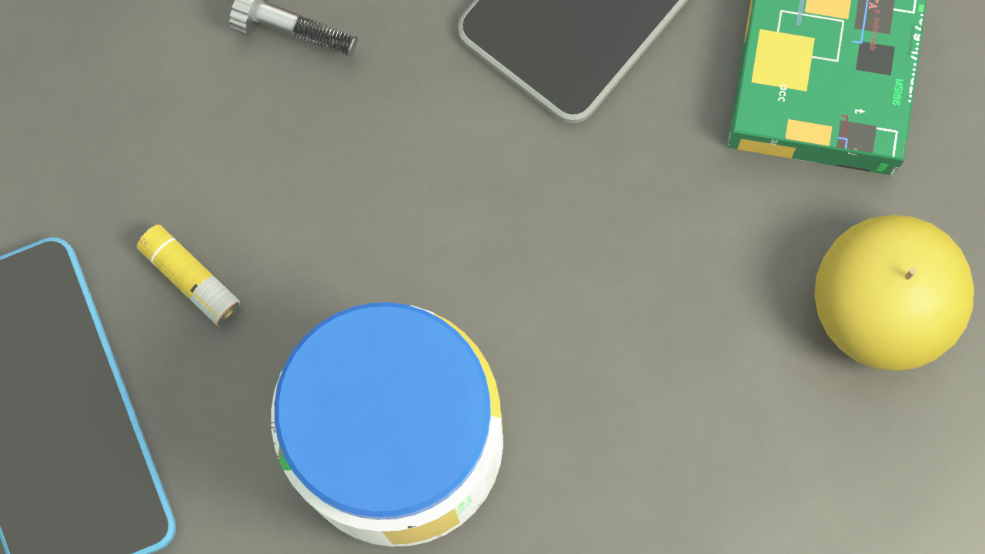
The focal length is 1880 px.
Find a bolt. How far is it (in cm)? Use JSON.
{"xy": [288, 24], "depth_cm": 82.8}
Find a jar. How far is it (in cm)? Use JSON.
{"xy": [388, 423], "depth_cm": 70.6}
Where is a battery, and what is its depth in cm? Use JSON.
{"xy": [188, 275], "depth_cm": 80.6}
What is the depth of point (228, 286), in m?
0.819
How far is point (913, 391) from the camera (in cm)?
80.3
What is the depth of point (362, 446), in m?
0.705
